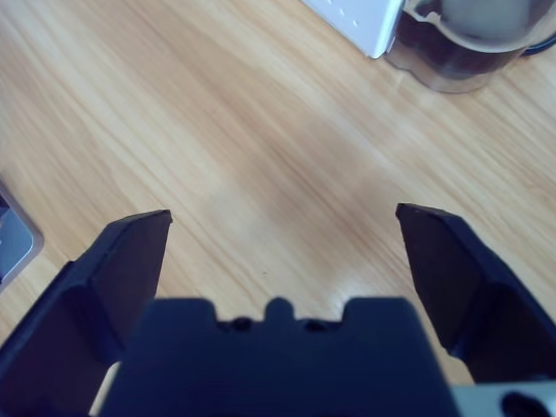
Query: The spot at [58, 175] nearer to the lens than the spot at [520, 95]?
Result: Nope.
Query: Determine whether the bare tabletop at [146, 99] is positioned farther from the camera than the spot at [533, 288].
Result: Yep.
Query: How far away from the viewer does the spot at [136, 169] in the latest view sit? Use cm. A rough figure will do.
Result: 24cm.
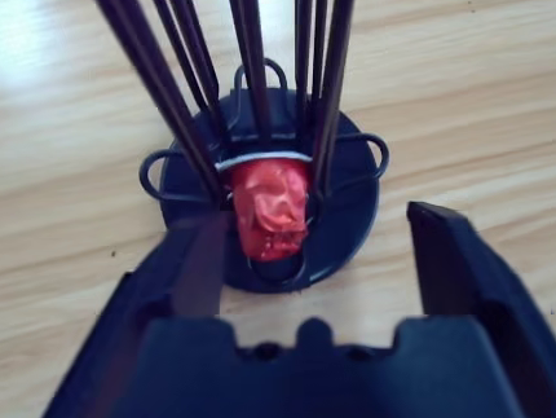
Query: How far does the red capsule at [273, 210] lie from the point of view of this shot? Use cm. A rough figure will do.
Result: 12cm.
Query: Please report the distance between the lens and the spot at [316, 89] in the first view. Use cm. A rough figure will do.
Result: 23cm.
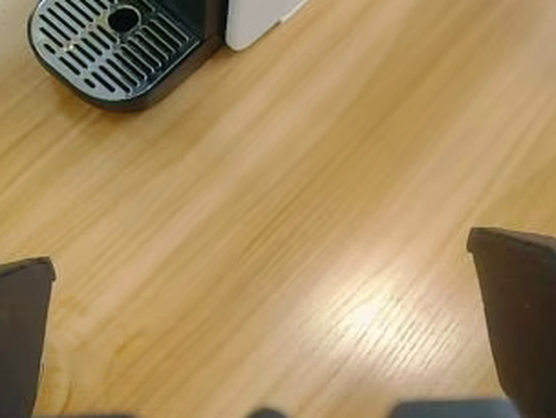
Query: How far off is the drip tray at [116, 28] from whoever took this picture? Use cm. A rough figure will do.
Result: 33cm.
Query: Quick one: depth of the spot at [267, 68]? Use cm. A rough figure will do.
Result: 37cm.
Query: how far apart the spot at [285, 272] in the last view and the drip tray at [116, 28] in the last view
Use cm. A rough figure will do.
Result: 17cm.
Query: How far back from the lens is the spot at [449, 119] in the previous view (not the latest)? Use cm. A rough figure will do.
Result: 21cm.
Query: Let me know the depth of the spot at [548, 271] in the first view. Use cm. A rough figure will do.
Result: 19cm.
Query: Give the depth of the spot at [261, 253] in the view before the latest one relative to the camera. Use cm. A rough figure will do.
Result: 14cm.
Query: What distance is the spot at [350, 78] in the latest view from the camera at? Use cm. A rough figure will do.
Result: 38cm.
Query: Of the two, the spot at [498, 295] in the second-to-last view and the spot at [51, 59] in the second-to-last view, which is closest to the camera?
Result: The spot at [498, 295] in the second-to-last view.
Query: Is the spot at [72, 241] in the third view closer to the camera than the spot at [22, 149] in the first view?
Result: Nope.
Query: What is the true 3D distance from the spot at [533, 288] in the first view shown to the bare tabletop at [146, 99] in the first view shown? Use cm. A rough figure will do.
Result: 30cm.
